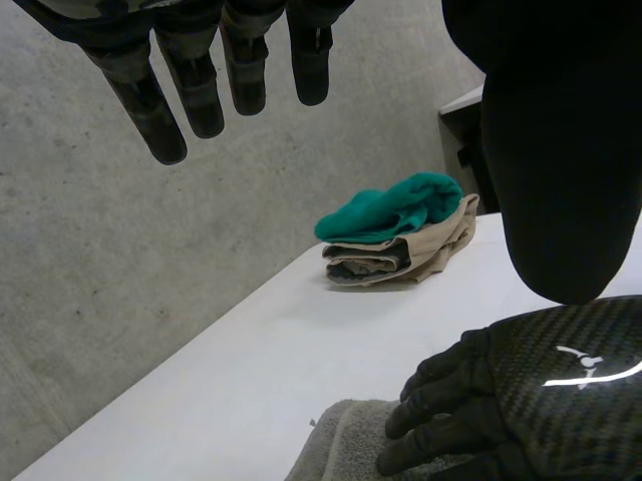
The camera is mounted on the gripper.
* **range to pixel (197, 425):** 47 cm
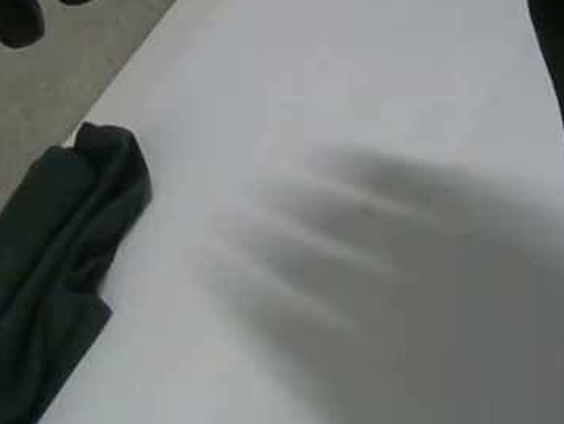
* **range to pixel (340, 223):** 25 cm
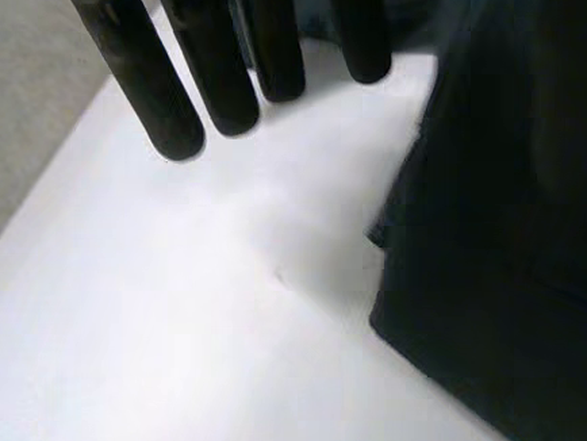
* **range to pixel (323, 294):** 21 cm
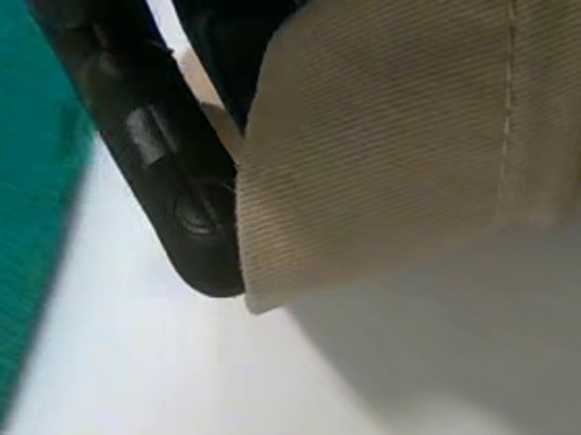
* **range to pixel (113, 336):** 23 cm
